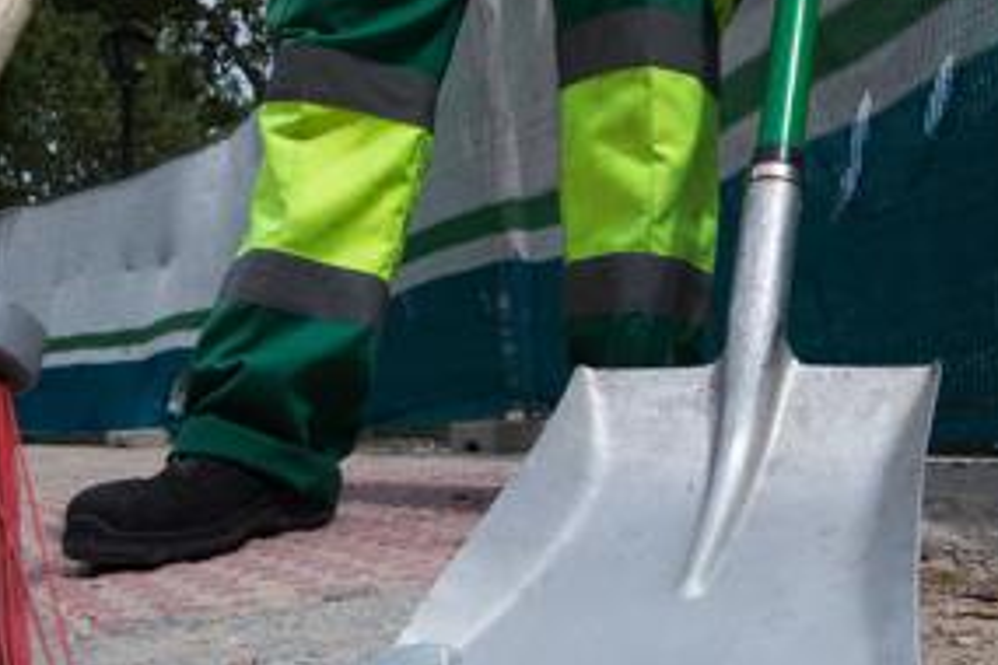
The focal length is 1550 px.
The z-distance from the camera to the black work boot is 117.3 cm.
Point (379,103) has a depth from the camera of 125.8 cm.
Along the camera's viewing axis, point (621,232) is 117.5 cm out.
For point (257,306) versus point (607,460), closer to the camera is point (607,460).
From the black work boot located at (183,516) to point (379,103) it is 36.7 cm.
